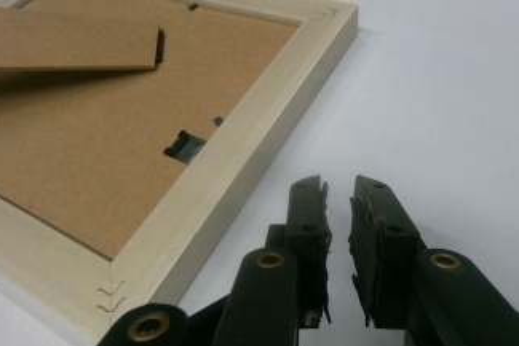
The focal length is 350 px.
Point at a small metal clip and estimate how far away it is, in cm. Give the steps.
Location: (184, 145)
Opposite edges: (175, 158), (194, 136)
Apparent size = sqrt((194 - 175)^2 + (158 - 136)^2) = 29 px
True size ≈ 1.3 cm
Distance from the camera = focal length * true size / apparent size = 350 * 1.3 / 29 = 15.7 cm
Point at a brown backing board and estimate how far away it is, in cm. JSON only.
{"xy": [85, 160], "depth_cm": 15.9}
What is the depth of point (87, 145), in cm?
16.4
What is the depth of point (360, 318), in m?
0.125
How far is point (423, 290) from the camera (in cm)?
6.8
